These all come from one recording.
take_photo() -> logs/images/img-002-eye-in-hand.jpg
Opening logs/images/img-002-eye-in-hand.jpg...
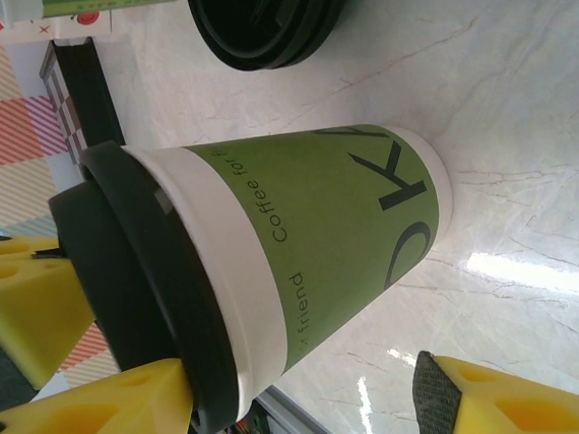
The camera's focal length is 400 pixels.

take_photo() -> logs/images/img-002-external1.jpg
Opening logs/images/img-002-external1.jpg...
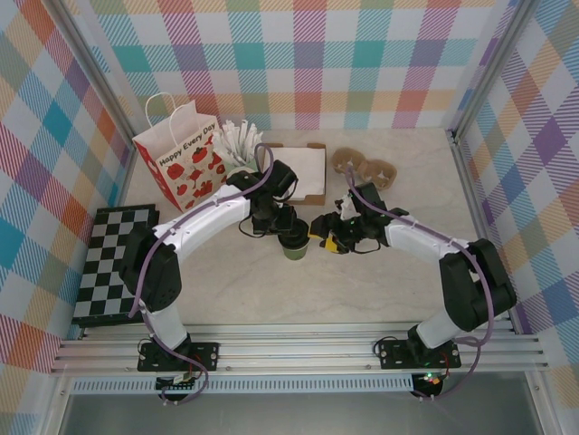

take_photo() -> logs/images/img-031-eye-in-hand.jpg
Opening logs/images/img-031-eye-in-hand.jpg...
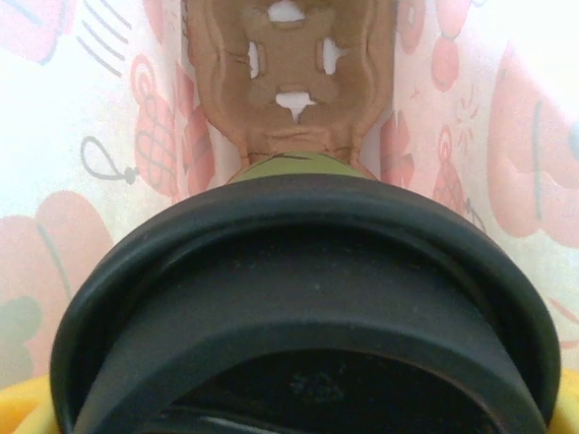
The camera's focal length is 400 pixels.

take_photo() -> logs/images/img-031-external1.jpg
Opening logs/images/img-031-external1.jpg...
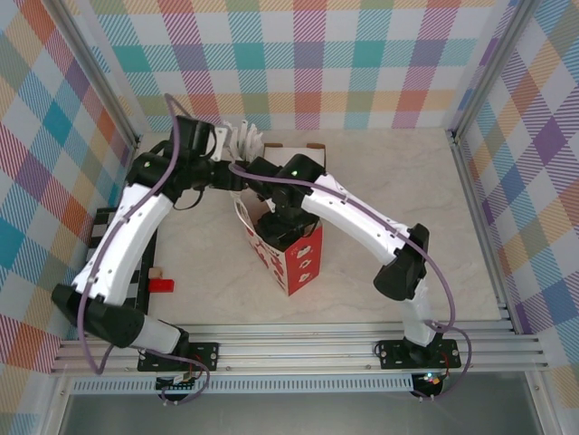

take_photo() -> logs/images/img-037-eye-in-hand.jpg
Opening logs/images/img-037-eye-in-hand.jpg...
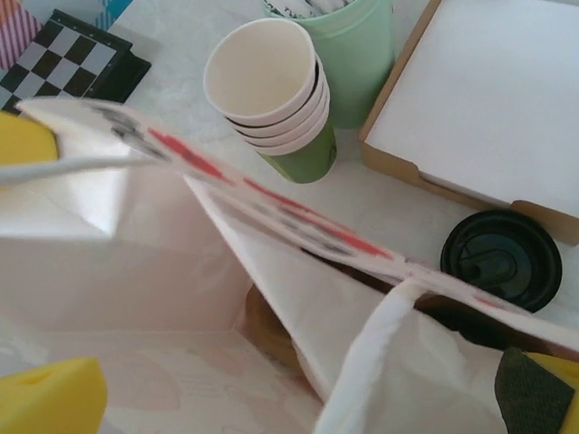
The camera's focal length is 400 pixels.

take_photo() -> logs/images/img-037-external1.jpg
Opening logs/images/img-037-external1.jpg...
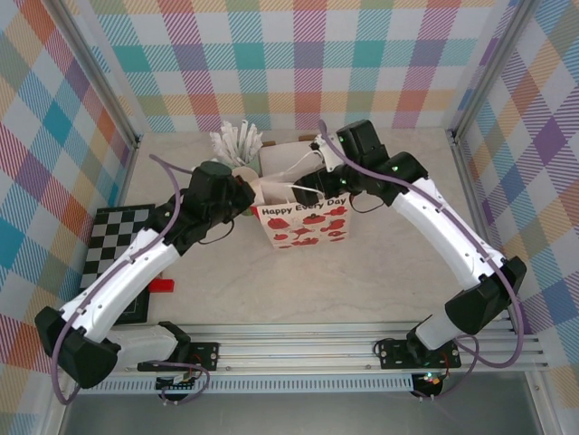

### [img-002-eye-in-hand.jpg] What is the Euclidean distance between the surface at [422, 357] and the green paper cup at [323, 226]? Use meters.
0.041 m

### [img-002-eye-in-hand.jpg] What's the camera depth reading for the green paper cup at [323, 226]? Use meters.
0.108 m

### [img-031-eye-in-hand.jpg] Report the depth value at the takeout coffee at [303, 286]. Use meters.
0.050 m

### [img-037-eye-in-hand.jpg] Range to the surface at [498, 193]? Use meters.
0.329 m

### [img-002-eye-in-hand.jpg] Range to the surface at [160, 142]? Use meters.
0.406 m

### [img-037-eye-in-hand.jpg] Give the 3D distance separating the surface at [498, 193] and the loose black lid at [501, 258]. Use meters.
0.055 m

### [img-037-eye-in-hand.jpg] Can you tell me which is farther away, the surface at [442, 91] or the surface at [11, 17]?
the surface at [11, 17]

